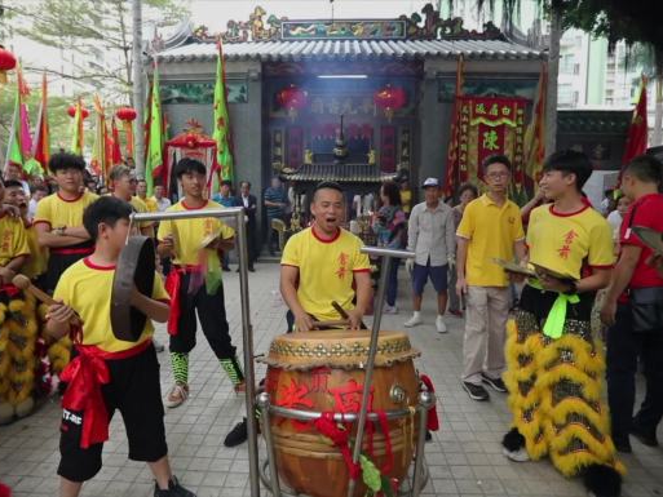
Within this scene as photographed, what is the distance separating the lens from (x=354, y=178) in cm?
1155

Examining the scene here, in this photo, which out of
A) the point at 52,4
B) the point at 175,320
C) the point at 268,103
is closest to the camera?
the point at 175,320

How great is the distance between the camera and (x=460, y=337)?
651 cm

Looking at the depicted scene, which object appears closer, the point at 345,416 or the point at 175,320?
the point at 345,416

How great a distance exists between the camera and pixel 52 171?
4.48 meters

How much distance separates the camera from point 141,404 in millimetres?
2738

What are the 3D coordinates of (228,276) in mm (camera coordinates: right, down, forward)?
(-2082, 571, 10430)

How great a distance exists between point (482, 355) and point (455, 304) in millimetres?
3245

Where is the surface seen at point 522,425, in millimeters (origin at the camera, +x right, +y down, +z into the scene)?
(1277, 1183, 3516)

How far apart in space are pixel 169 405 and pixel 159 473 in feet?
4.75

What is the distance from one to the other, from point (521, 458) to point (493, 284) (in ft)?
4.93

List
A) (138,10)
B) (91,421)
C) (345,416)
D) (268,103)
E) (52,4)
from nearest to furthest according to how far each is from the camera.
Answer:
(345,416), (91,421), (138,10), (268,103), (52,4)

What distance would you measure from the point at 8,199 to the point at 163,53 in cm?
909

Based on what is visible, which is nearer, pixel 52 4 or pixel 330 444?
pixel 330 444

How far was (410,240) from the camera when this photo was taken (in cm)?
703

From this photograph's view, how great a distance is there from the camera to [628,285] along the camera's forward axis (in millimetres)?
3561

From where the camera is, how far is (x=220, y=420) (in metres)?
4.04

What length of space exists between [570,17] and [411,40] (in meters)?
5.95

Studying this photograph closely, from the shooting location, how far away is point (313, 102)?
41.5 feet

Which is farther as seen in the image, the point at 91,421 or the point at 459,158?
the point at 459,158

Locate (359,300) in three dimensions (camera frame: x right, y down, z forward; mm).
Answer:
(183, 335, 3384)

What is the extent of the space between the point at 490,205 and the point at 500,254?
17.2 inches

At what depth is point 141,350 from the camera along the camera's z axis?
276 centimetres
